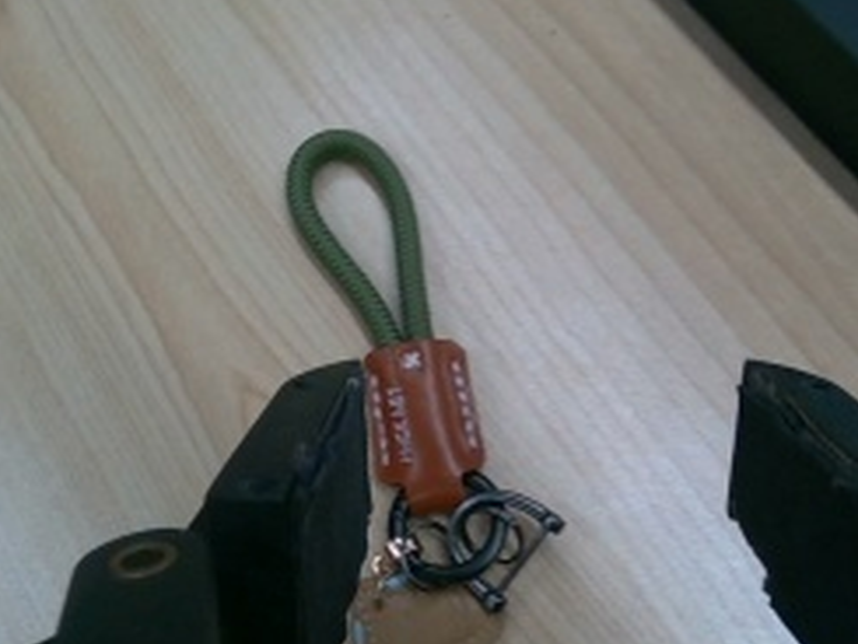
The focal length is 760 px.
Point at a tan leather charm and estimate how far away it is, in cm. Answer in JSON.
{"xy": [421, 404], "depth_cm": 17.7}
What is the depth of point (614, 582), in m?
0.18
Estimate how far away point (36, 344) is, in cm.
19.5
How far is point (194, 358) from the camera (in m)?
0.19
